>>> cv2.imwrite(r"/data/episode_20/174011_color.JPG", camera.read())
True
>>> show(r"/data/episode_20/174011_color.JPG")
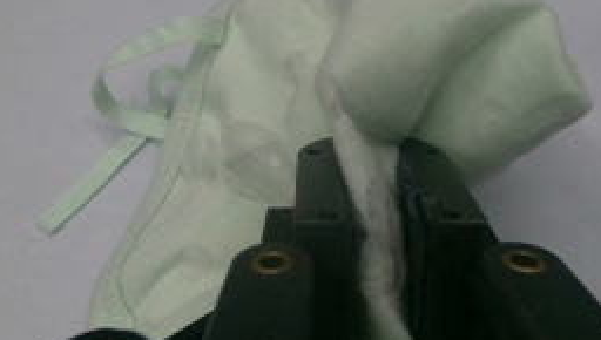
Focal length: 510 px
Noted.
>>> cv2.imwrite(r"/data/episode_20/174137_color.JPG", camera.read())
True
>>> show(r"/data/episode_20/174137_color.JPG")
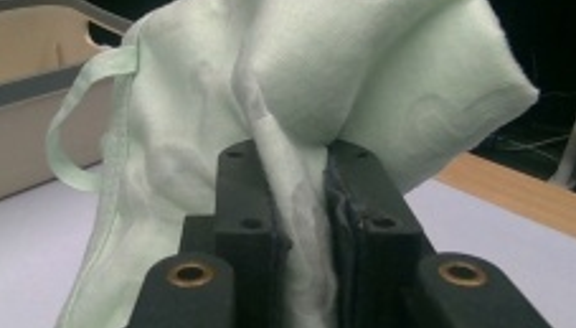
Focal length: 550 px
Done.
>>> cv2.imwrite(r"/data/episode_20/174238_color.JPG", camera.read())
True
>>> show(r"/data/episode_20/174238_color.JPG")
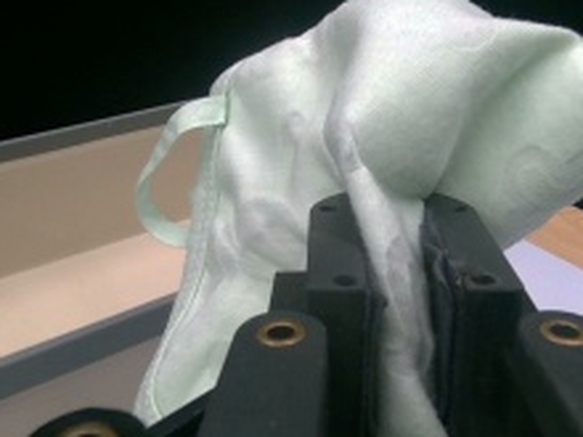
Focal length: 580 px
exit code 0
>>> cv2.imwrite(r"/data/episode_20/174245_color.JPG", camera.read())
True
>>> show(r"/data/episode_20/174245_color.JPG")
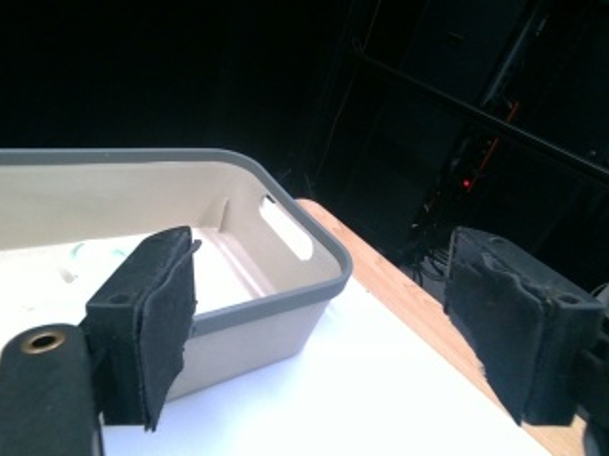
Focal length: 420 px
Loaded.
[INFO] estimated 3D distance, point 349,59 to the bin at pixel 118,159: 1156 mm.
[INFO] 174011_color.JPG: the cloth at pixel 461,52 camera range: 89 mm.
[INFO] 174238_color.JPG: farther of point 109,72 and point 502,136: Point 109,72.
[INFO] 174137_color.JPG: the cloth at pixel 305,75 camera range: 93 mm.
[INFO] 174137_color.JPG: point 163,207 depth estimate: 108 mm.
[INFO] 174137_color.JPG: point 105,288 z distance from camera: 105 mm.
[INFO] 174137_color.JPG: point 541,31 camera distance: 1641 mm.
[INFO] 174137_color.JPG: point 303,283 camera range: 82 mm.
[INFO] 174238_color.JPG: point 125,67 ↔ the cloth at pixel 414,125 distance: 1100 mm.
